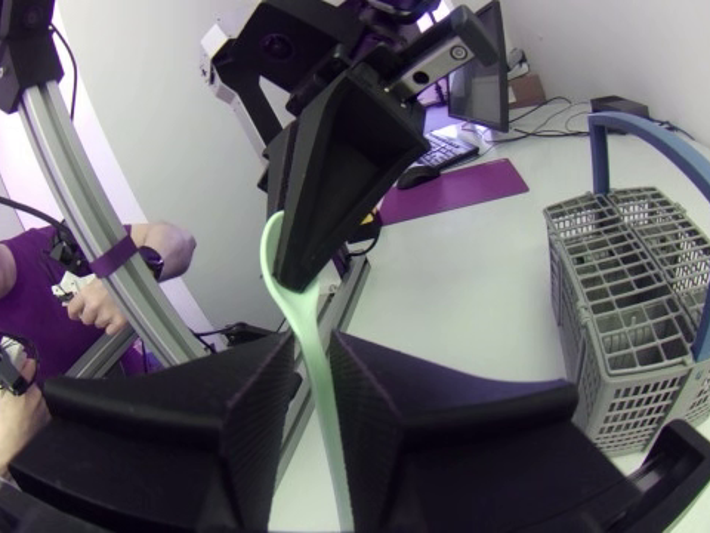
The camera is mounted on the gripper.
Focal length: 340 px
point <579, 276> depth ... 215 millimetres.
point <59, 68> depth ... 145 millimetres.
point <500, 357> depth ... 325 millimetres.
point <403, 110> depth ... 127 millimetres.
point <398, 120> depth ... 125 millimetres.
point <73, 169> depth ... 170 millimetres.
